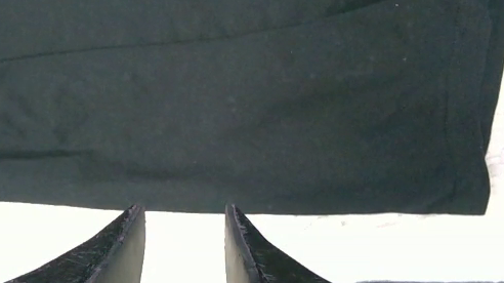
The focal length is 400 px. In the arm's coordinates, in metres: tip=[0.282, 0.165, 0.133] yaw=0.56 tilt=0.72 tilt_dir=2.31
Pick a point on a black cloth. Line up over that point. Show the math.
Black cloth: pixel (275, 68)
Spot straight below the gripper: (219, 162)
Gap right in the picture ≈ 0.034 m
Gap up in the picture ≈ 0.061 m
Picture right, in the arm's axes = (cos(yaw), sin(yaw)) = (cos(0.56), sin(0.56)) = (0.847, 0.531)
Picture up, in the arm's axes = (-sin(yaw), cos(yaw)) = (-0.531, 0.847)
Move = gap right · picture right + gap up · picture up = 0.034 · (0.847, 0.531) + 0.061 · (-0.531, 0.847) = (-0.004, 0.070) m
Goal = tip + move = (0.282, 0.165) + (-0.004, 0.070) = (0.278, 0.235) m
Length of the move = √((-0.004)² + 0.070²) = 0.070 m
Already lined up (within 0.02 m)? 0.070 ≥ 0.02, so no
